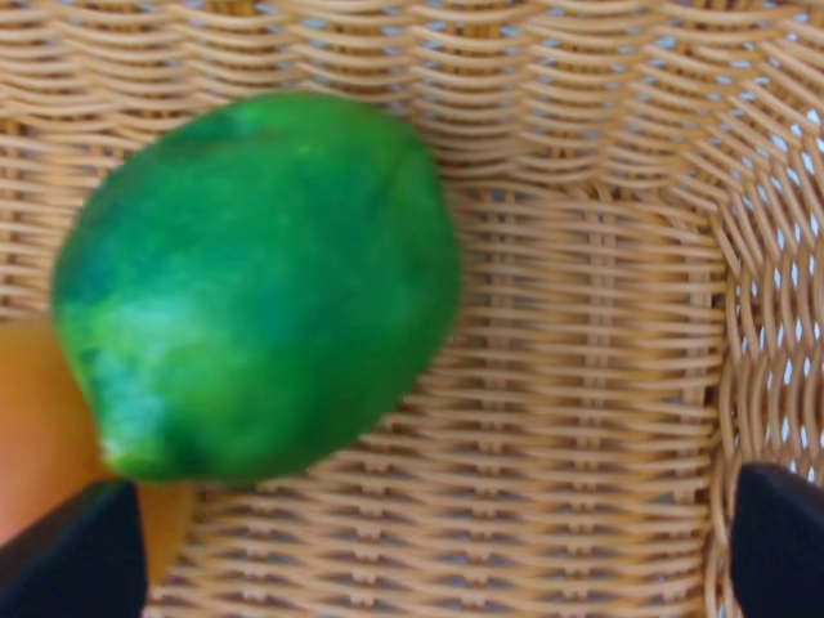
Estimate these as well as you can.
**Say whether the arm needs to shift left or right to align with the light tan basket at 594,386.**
Right.

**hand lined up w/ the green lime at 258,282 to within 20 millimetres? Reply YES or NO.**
NO.

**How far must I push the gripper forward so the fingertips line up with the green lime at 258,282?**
2.8 centimetres.

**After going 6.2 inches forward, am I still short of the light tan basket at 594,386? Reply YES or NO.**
NO.

